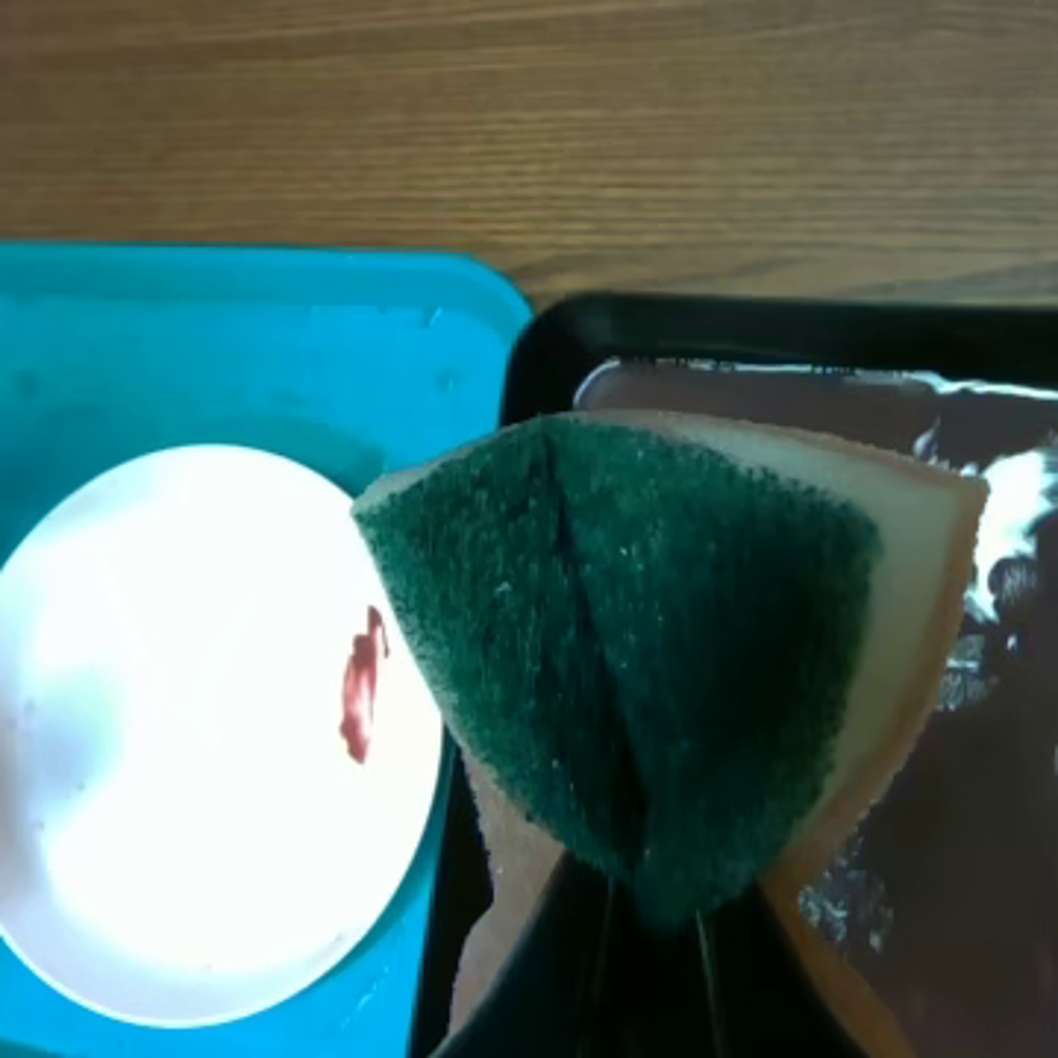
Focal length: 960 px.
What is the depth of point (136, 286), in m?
0.363
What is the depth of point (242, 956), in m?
0.308
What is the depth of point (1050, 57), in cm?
30.5
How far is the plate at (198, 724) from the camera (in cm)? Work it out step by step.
Actual size: about 18.8 cm
Edge pixels: (76, 491), (287, 995)
Size in pixels = sqrt((287 - 76)^2 + (995 - 491)^2) = 546 px
Distance = focal length * actual size / size in pixels = 960 * 18.8 / 546 = 33.1 cm
